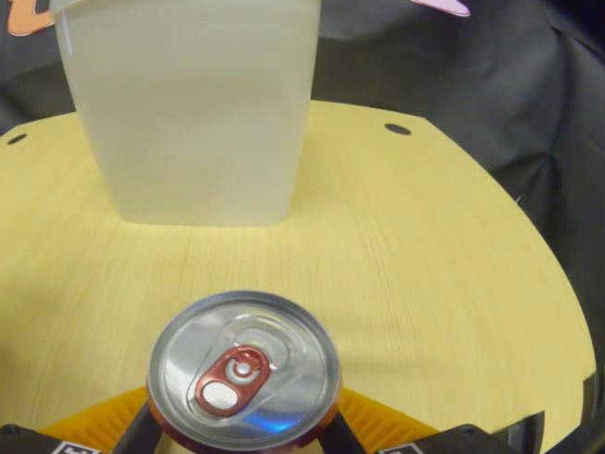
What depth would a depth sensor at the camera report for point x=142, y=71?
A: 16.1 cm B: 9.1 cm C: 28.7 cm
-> A
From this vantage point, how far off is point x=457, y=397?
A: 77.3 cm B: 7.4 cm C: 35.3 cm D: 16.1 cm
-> D
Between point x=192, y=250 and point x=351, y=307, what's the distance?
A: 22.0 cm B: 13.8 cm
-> B
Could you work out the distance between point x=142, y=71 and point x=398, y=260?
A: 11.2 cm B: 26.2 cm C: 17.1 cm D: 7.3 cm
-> B
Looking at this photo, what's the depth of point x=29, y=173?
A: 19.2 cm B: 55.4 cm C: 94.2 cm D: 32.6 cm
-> D
